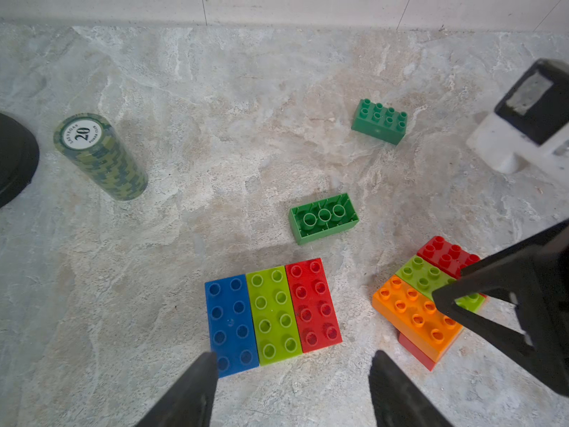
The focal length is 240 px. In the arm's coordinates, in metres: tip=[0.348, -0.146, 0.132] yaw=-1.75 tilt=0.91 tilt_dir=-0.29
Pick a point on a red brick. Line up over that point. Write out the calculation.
Red brick: pixel (414, 353)
Where the gripper would land: (278, 350)
Error right in the image ≈ 0.118 m
Error up in the image ≈ -0.004 m
Image right, in the arm's axes = (cos(yaw), sin(yaw)) = (cos(-1.75), sin(-1.75)) = (-0.178, -0.984)
Image up, in the arm's axes = (-sin(yaw), cos(yaw)) = (0.984, -0.178)
Move = error right * image right + error up * image up = 0.118 * (-0.178, -0.984) + (-0.004) * (0.984, -0.178) = (-0.025, -0.115) m
Goal = tip + move = (0.348, -0.146) + (-0.025, -0.115) = (0.323, -0.261) m
Length of the move = sqrt((-0.025)^2 + (-0.115)^2) = 0.118 m
Lined up to begin with (within 0.02 m)? 0.118 >= 0.02, so no
